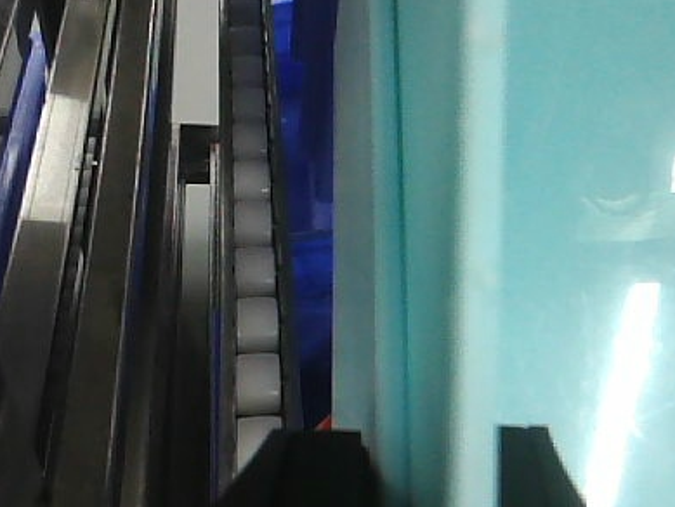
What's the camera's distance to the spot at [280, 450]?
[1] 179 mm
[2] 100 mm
[2] 100 mm
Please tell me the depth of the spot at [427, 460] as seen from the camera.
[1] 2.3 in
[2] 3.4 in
[2] 3.4 in
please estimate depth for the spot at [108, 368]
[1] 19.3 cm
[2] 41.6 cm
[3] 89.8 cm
[2] 41.6 cm
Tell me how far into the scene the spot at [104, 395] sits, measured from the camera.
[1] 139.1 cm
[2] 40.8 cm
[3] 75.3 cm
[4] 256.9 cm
[2] 40.8 cm
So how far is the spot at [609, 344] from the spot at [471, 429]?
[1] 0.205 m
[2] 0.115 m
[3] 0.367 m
[2] 0.115 m
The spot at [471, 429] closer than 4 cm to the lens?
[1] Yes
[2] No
[2] No
